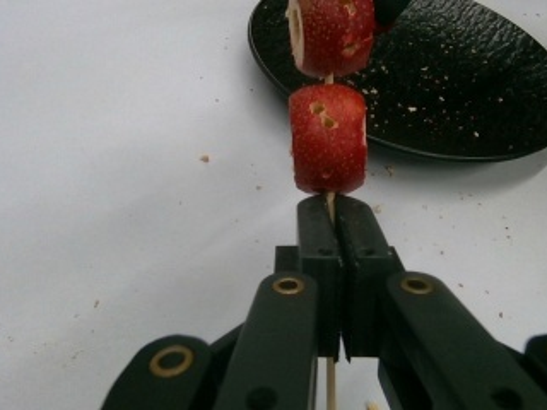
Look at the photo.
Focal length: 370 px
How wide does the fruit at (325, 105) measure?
1.7 cm
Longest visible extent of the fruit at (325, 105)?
2.6 cm
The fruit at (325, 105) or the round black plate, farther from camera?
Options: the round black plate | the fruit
the round black plate
